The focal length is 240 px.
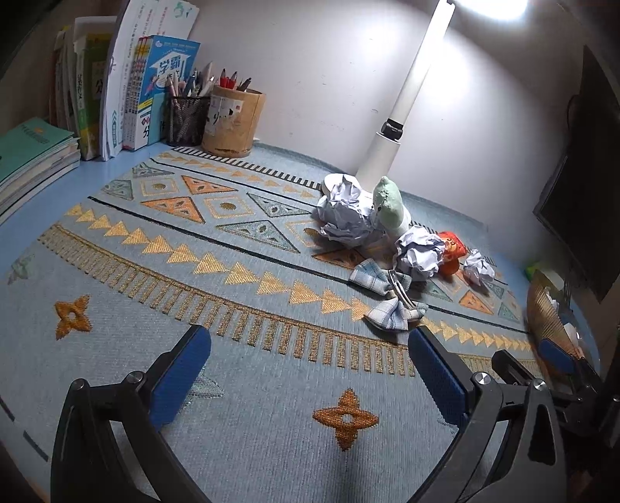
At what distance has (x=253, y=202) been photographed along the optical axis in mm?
279

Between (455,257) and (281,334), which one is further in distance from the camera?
(455,257)

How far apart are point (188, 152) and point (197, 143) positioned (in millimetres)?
46

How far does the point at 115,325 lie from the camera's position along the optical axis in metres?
0.12

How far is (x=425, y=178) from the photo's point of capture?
16.89 inches

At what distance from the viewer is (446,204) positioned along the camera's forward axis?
45.3 cm

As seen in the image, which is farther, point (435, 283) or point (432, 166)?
point (432, 166)

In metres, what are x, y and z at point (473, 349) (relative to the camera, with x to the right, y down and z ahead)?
(0.184, 0.101, 0.203)

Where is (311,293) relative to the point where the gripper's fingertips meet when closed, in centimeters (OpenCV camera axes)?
(0.4, -0.5, 6.7)

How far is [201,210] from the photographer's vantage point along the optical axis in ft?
0.77

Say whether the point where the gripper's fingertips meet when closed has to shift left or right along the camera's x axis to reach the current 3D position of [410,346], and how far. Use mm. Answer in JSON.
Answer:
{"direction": "right", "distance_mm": 52}

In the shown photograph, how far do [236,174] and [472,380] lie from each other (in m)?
0.35

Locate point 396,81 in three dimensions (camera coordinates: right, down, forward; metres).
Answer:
(0.163, -0.321, 0.323)

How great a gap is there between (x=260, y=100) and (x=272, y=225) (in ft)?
0.77

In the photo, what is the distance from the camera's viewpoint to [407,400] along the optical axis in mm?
143

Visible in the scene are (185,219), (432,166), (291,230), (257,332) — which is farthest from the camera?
(432,166)

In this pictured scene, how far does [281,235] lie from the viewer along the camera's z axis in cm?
24.7

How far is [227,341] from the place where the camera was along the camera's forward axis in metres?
0.14

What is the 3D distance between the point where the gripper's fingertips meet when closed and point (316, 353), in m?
0.04

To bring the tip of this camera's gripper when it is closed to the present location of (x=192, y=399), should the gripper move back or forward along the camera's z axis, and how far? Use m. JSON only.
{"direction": "back", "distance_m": 0.025}

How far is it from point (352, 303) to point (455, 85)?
17.96 inches

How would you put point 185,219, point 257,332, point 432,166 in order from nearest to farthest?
point 257,332 < point 185,219 < point 432,166

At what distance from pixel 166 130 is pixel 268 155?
212 millimetres

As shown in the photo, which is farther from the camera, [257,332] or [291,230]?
[291,230]

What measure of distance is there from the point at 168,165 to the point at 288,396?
0.34 m

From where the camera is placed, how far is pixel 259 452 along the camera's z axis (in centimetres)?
9.5

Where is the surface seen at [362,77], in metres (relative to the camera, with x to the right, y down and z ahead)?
(0.099, -0.327, 0.329)
